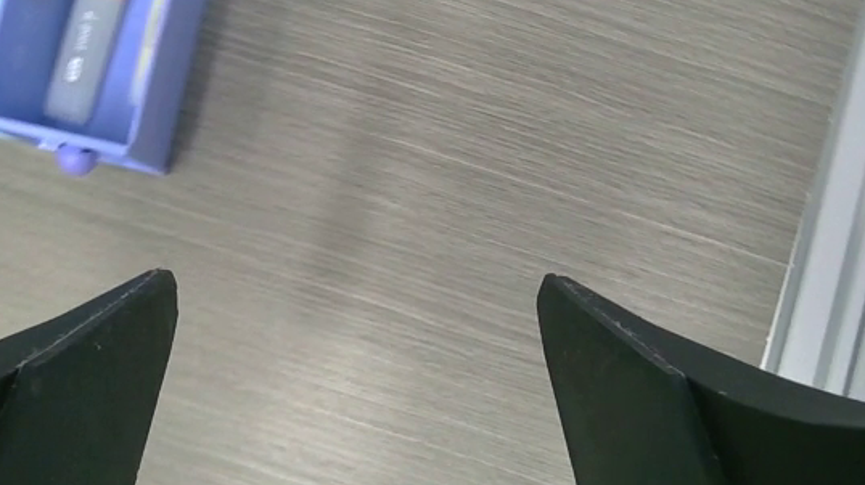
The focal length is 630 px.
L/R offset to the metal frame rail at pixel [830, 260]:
271 mm to the right
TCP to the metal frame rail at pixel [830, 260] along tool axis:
127 mm
